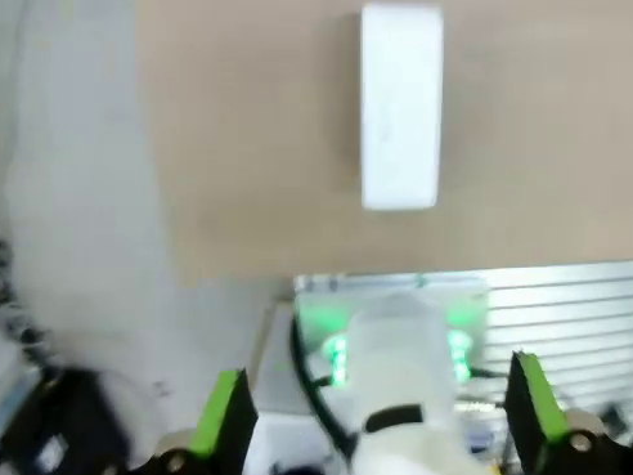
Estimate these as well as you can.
What's the straight distance from the spot at (x=41, y=263) over to the spot at (x=283, y=269)? (Unit: cm) -> 145.4
How far off is the spot at (x=283, y=269) from whoever took this picture? (Unit: cm) -> 40.8
Is the spot at (x=30, y=173) at less than 250 cm from the camera? (yes/no) -> Yes
